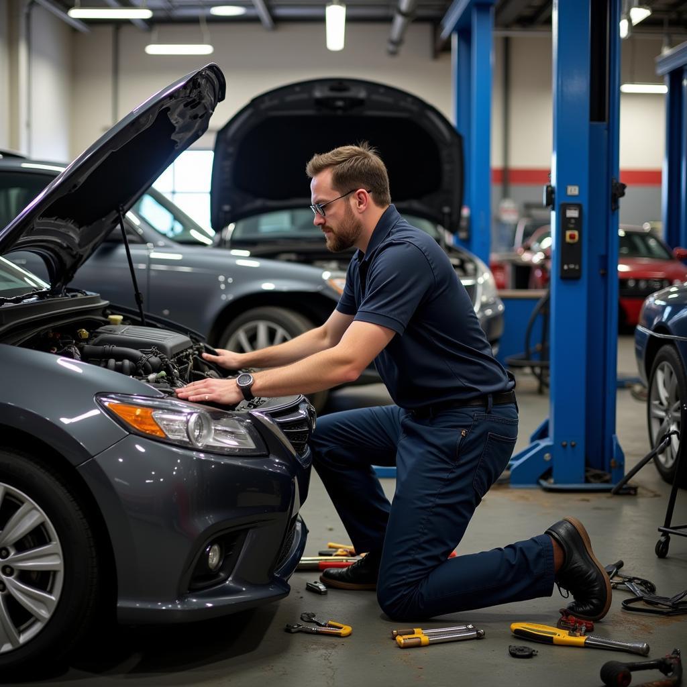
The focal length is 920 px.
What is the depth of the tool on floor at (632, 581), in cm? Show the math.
Opposite edges: (609, 564), (653, 595)
Actual span parallel to the image plane ≈ 18.1 cm
Span in pixels = √((653 − 609)² + (595 − 564)²) = 54 px
Depth = focal length × actual span ÷ span in pixels = 920 × 18.1 ÷ 54 = 308.4 cm
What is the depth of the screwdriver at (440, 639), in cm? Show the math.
Opposite edges: (396, 642), (484, 634)
Actual span parallel to the image plane ≈ 25.3 cm
Span in pixels = √((484 − 396)² + (642 − 634)²) = 88 px
Depth = focal length × actual span ÷ span in pixels = 920 × 25.3 ÷ 88 = 264.5 cm
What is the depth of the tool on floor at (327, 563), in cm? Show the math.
Opposite edges: (298, 564), (354, 562)
Actual span parallel to the image plane ≈ 20.3 cm
Span in pixels = √((354 − 298)² + (564 − 562)²) = 56 px
Depth = focal length × actual span ÷ span in pixels = 920 × 20.3 ÷ 56 = 333.5 cm
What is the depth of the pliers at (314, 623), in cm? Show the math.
Opposite edges: (286, 624), (352, 629)
Actual span parallel to the image plane ≈ 19.3 cm
Span in pixels = √((352 − 286)² + (629 − 624)²) = 66 px
Depth = focal length × actual span ÷ span in pixels = 920 × 19.3 ÷ 66 = 269.0 cm
